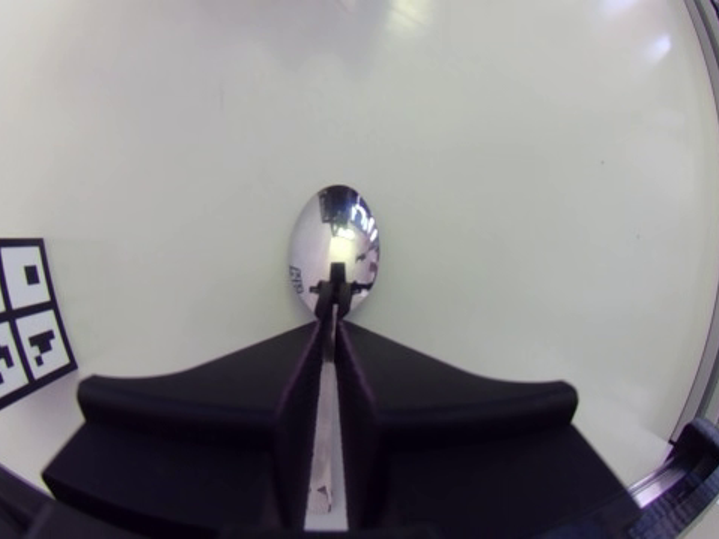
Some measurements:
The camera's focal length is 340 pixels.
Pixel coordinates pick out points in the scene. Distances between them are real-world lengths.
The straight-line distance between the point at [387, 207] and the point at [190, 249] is 7.1 cm.
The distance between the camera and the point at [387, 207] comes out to 11.5 cm.
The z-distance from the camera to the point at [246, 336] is 11.4 cm.
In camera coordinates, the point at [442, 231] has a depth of 11.8 cm.
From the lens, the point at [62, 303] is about 10.3 cm away.
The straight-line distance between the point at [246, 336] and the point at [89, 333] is 7.2 cm.
